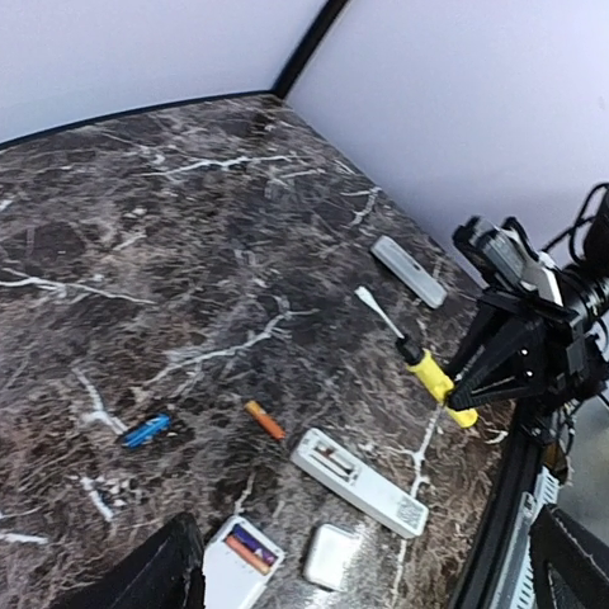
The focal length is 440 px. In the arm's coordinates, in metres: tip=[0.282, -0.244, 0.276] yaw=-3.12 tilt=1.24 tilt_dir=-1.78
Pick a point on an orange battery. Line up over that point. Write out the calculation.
Orange battery: at (251, 406)
Going straight down, the gripper lands at: (170, 587)
Gap right in the image ~ 0.044 m
Gap up in the image ~ 0.172 m
Image right, in the arm's axes = (cos(yaw), sin(yaw)) = (cos(-3.12), sin(-3.12)) = (-1.000, -0.022)
Image up, in the arm's axes = (-sin(yaw), cos(yaw)) = (0.022, -1.000)
Move = gap right * image right + gap up * image up = 0.044 * (-1.000, -0.022) + 0.172 * (0.022, -1.000) = (-0.040, -0.173) m
Target = tip + move = (0.282, -0.244) + (-0.040, -0.173) = (0.242, -0.417) m
Length of the move = sqrt((-0.040)**2 + (-0.173)**2) = 0.178 m
Lined up to begin with (within 0.02 m)? 0.178 >= 0.02, so no
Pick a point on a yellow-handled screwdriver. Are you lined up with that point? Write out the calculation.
Yellow-handled screwdriver: at (418, 358)
Going straight down, the gripper lands at: (170, 587)
Gap right in the image ~ 0.107 m
Gap up in the image ~ 0.154 m
Image right, in the arm's axes = (cos(yaw), sin(yaw)) = (cos(-3.12), sin(-3.12)) = (-1.000, -0.022)
Image up, in the arm's axes = (-sin(yaw), cos(yaw)) = (0.022, -1.000)
Move = gap right * image right + gap up * image up = 0.107 * (-1.000, -0.022) + 0.154 * (0.022, -1.000) = (-0.104, -0.156) m
Target = tip + move = (0.282, -0.244) + (-0.104, -0.156) = (0.178, -0.400) m
Length of the move = sqrt((-0.104)**2 + (-0.156)**2) = 0.187 m
Lined up (within 0.02 m)? 0.187 >= 0.02, so no
